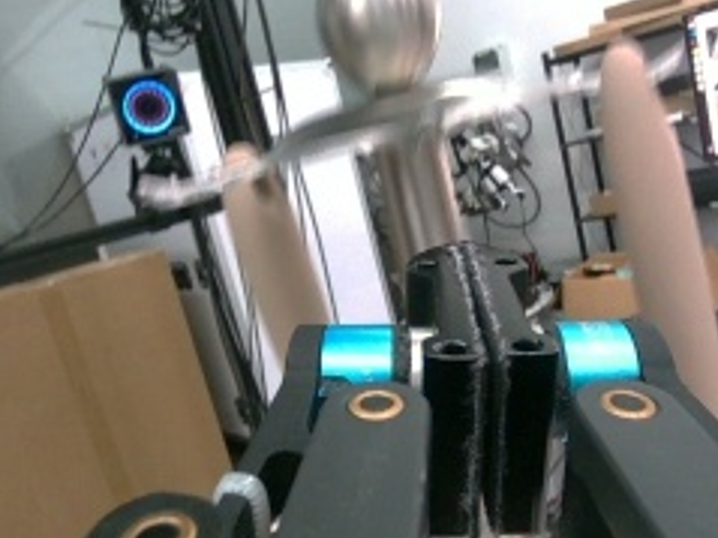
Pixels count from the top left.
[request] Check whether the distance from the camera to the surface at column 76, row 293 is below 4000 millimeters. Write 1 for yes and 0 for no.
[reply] 1
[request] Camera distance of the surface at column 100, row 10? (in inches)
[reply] 112.4 inches
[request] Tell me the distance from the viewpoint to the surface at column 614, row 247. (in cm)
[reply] 319.5 centimeters
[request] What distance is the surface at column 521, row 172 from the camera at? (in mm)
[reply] 3342 millimeters
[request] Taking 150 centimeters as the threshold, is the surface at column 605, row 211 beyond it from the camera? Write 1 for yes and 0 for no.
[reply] 1
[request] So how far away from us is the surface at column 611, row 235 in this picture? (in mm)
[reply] 3189 millimeters
